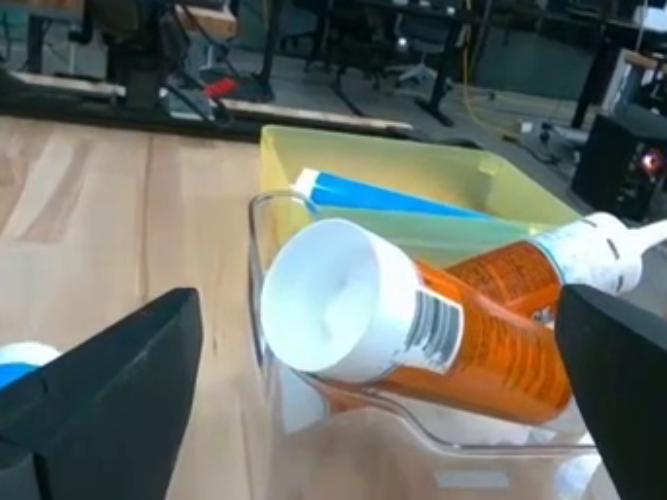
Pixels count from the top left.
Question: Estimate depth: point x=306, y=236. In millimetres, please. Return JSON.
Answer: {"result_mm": 204}

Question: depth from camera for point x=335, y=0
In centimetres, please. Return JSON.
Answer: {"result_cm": 386.1}

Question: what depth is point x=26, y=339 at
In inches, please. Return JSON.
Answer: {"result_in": 13.8}

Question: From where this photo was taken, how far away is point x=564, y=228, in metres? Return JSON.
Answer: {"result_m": 0.361}

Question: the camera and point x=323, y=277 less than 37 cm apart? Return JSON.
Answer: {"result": true}

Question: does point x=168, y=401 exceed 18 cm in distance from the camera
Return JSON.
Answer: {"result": false}

